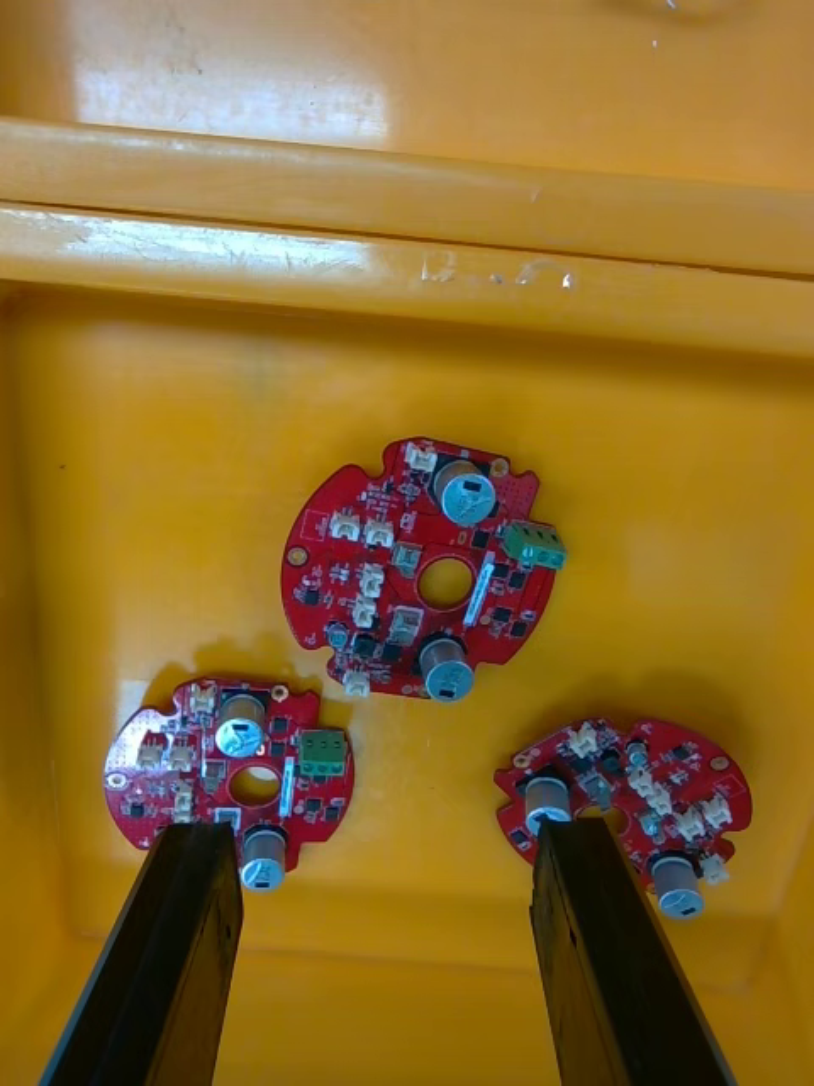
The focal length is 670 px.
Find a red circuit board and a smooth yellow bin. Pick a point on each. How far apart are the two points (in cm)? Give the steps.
Red circuit board: pixel (185, 755), depth ≈ 24.0 cm
Smooth yellow bin: pixel (618, 258), depth ≈ 13.8 cm
Gap in the image plane ≈ 18.4 cm
Depth gap = 24.0 − 13.8 = 10.2 cm
Straight-line distance = √(gap in the image plane² + depth gap²) = √(18.4² + 10.2²) = 21.0 cm
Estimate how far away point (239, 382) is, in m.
0.210
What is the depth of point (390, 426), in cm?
21.3
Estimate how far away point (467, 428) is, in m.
0.212
